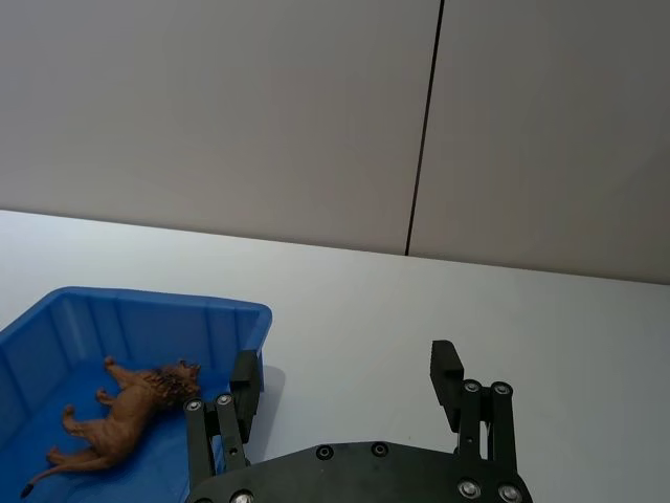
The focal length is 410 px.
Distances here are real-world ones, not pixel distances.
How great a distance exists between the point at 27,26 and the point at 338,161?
1.317 feet

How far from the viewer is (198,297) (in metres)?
0.32

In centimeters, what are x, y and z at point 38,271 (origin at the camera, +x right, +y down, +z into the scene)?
(-34.1, 2.3, 47.2)

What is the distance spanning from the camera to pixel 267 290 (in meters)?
0.47

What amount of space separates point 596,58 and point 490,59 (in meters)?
0.10

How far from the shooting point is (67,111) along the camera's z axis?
528 mm

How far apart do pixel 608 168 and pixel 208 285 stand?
0.47 m

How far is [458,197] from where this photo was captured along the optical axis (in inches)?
20.00

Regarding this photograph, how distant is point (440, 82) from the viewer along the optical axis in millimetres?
452

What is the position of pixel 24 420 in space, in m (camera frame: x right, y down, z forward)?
(-0.219, 0.120, 0.290)

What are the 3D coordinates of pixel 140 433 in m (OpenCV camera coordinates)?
(-0.132, 0.124, 0.281)

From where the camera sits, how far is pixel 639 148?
1.451 ft

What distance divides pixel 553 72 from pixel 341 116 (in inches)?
9.03

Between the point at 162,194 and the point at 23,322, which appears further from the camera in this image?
the point at 162,194

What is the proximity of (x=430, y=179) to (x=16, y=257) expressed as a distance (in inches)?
20.17

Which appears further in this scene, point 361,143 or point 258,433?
point 361,143

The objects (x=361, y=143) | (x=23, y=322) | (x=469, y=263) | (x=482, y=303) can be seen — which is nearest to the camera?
(x=23, y=322)

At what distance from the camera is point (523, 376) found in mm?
365

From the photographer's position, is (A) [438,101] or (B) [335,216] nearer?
(A) [438,101]

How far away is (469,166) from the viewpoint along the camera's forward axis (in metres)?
0.49

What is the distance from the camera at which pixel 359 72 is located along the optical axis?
1.511 feet

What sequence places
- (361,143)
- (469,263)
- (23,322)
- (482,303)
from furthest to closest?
1. (469,263)
2. (361,143)
3. (482,303)
4. (23,322)

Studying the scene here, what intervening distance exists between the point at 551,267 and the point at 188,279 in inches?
17.81
